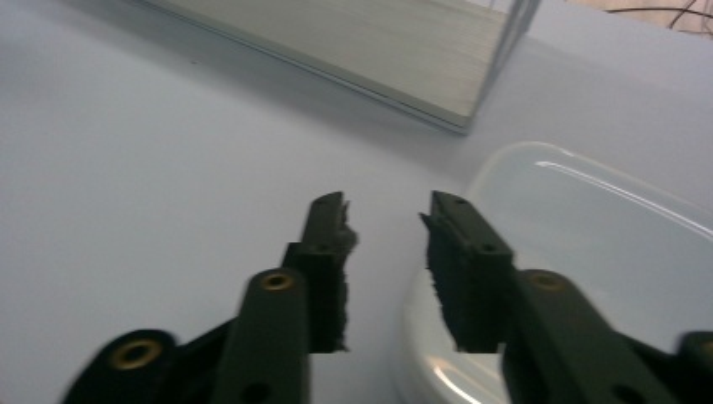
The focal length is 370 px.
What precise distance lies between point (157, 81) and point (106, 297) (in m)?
0.172

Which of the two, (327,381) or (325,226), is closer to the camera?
(325,226)

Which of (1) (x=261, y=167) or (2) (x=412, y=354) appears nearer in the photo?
(2) (x=412, y=354)

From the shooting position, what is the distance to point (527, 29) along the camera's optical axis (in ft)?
1.069

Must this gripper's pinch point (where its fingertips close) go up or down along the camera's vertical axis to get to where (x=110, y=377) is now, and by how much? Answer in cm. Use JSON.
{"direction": "down", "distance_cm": 1.9}

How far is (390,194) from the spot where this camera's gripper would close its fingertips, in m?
0.115

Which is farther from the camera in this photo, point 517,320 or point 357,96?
point 357,96

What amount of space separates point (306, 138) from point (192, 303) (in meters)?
0.126

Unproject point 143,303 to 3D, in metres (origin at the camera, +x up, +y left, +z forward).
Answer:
(-0.052, 0.107, 0.184)

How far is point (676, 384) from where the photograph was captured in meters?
0.057

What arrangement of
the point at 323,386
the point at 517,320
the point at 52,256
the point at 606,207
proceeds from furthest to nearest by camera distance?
the point at 606,207 → the point at 52,256 → the point at 323,386 → the point at 517,320

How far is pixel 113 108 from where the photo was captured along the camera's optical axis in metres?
0.262

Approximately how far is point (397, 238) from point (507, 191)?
0.259 feet

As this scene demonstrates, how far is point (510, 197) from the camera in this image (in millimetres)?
226

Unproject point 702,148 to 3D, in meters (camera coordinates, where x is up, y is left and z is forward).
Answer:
(0.037, -0.243, 0.255)

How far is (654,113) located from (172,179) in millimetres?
350

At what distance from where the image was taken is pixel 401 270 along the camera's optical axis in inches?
7.80

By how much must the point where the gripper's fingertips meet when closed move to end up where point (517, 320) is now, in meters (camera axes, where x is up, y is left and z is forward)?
(-0.015, -0.020, -0.047)

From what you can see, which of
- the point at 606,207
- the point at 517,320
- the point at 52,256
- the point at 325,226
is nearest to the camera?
the point at 517,320

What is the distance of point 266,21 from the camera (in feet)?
1.006

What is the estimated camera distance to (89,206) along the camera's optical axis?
215mm

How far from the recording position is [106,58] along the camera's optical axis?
29.5 cm

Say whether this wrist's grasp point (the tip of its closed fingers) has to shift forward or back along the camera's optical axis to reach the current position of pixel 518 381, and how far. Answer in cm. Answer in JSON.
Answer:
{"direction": "back", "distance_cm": 4.7}

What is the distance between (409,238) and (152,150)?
17.7cm

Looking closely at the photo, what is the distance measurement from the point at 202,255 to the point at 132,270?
0.120ft

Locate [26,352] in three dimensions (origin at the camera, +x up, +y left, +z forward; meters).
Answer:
(-0.071, 0.154, 0.170)

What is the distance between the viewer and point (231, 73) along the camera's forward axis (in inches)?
11.36
